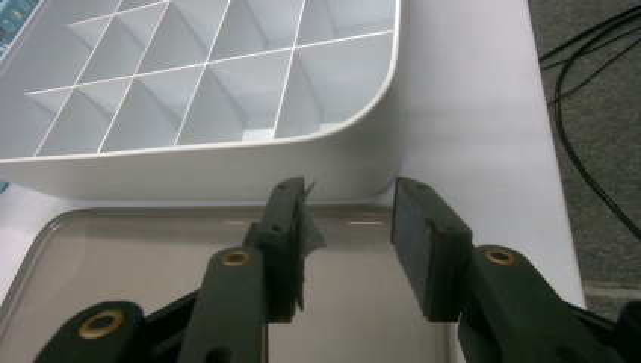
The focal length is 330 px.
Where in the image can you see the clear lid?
(151, 265)

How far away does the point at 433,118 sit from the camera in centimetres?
19.8

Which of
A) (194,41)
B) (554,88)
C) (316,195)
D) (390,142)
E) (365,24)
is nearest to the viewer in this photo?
(390,142)

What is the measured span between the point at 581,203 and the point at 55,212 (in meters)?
0.917

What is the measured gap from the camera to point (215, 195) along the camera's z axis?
0.676ft

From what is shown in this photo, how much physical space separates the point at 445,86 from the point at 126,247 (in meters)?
0.240

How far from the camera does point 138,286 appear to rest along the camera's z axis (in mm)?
210

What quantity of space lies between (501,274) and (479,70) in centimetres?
17.7

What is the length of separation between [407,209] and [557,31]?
3.766ft

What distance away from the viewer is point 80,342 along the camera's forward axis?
5.1cm

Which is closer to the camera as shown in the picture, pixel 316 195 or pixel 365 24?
pixel 316 195

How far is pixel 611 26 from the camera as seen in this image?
88.3 cm

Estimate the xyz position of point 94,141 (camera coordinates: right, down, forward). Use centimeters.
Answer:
(-17.9, -3.2, 25.9)

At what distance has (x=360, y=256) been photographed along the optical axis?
0.565 ft

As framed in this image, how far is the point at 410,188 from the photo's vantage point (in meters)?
0.093

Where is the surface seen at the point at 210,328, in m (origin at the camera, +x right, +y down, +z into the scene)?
(-0.017, 0.023, 0.052)

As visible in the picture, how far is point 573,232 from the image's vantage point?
0.702 meters

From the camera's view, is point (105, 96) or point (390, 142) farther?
point (105, 96)
